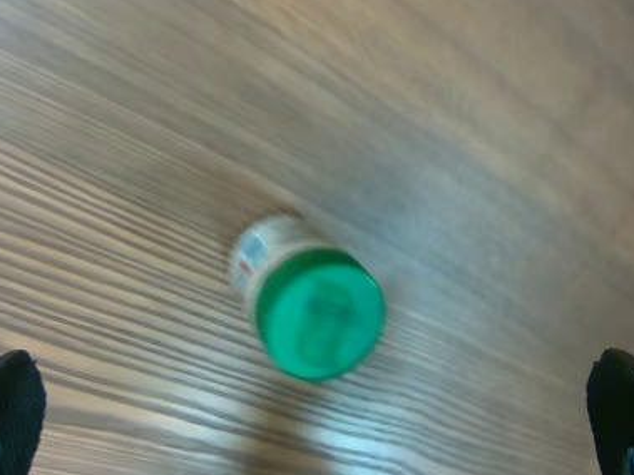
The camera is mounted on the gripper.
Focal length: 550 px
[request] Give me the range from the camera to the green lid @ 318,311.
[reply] It's roughly 10.5 in from the lens.
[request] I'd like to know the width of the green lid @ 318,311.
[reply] Somewhere near 2.4 in.
